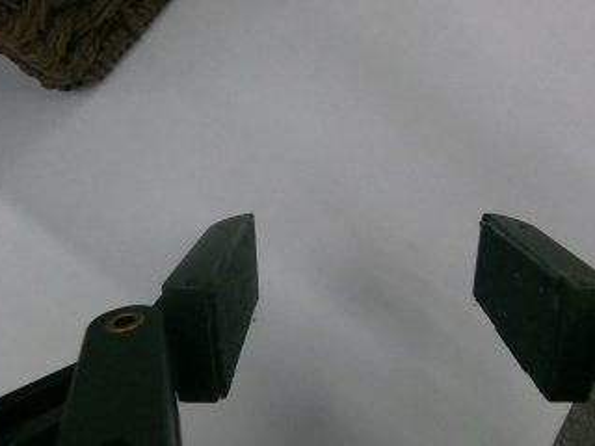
Quick one: depth of pixel (181, 326), in mm?
Answer: 71 mm.
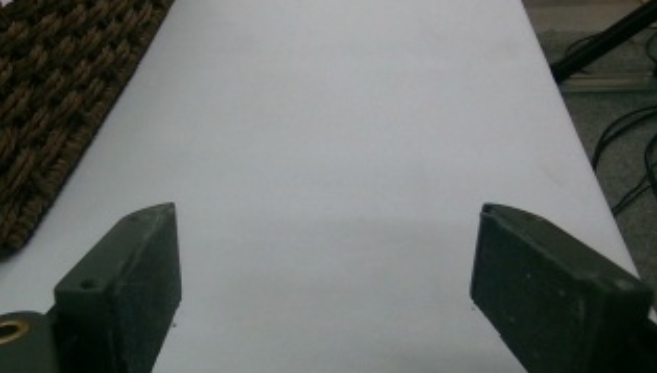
Quick one: depth of pixel (578, 155), in mm?
Answer: 169 mm.
